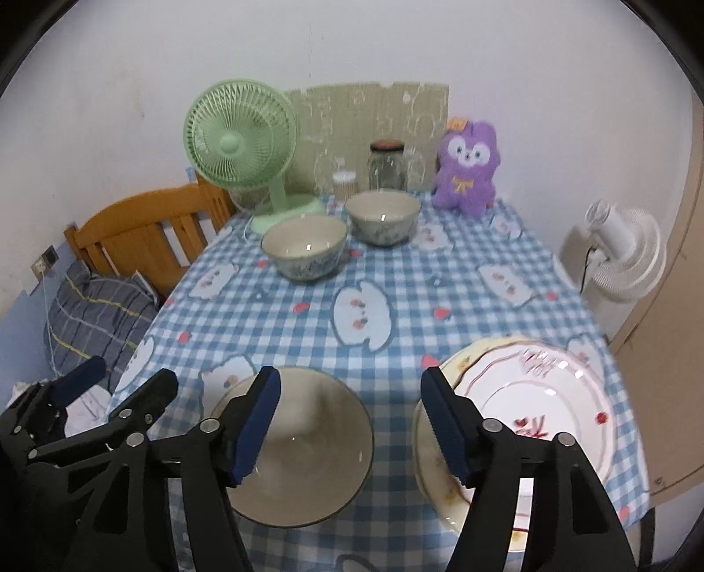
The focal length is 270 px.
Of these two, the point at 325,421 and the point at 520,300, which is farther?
the point at 520,300

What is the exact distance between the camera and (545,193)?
21.99 inches

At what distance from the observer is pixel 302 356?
0.31 metres

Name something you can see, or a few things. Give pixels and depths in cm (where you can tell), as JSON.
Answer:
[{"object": "wide beige bowl", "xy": [299, 445], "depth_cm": 18.7}, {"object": "white fan", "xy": [624, 255]}]

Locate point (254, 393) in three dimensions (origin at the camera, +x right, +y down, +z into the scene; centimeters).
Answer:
(-3.5, 3.3, 9.1)

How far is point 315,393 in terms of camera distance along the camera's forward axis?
0.20 metres

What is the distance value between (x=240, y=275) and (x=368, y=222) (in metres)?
0.23

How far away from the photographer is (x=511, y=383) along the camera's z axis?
0.22 metres

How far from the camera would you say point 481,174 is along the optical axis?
46.2 cm

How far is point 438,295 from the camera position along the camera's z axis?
359 millimetres

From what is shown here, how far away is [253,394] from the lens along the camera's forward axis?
0.09m

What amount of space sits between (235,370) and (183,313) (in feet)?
0.53

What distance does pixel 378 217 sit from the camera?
1.525 feet

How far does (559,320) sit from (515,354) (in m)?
0.16

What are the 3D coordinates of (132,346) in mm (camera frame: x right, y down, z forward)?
(-704, 143, 660)

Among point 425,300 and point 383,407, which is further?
point 425,300

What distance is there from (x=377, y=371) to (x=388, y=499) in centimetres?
13.6
